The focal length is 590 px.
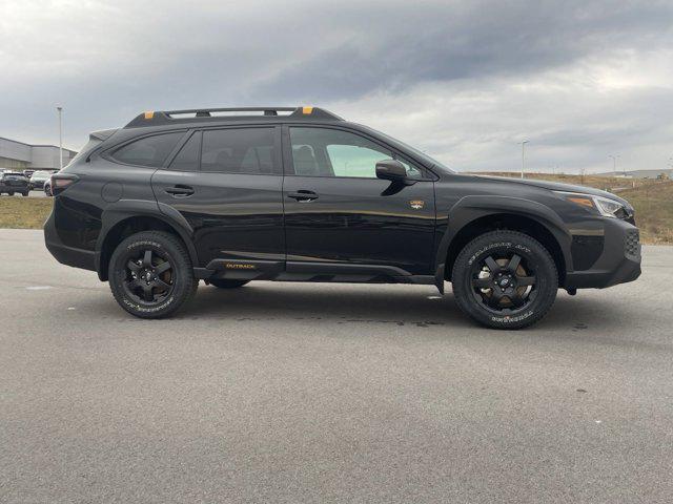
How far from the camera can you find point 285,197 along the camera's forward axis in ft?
16.6

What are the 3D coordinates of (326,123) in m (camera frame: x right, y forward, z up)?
(-0.09, 5.25, 1.14)

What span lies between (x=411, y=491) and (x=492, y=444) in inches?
23.5

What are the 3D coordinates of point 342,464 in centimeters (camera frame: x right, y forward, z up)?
(2, 252, -90)

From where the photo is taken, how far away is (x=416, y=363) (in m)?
3.97

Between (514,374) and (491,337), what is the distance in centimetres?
95

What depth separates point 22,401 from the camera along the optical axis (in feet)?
10.8

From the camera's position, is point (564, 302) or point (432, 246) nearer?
point (432, 246)

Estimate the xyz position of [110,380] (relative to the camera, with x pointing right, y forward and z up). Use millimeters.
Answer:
(-1381, 3637, -789)

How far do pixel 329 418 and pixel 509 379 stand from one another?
1.26 meters

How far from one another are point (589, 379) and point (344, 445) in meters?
1.79

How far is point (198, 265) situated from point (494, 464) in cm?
343

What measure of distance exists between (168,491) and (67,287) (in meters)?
5.54

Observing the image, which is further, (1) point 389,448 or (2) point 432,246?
(2) point 432,246

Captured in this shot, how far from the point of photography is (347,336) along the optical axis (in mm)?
4750

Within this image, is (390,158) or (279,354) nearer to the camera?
(279,354)

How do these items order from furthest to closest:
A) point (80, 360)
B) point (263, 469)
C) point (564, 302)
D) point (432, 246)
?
point (564, 302)
point (432, 246)
point (80, 360)
point (263, 469)

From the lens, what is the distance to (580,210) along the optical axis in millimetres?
4793

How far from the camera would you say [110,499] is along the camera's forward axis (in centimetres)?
225

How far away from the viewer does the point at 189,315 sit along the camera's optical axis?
18.2 feet

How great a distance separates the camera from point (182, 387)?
351 cm

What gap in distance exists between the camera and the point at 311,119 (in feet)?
17.4

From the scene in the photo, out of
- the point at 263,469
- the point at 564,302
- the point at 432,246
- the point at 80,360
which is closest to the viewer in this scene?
the point at 263,469
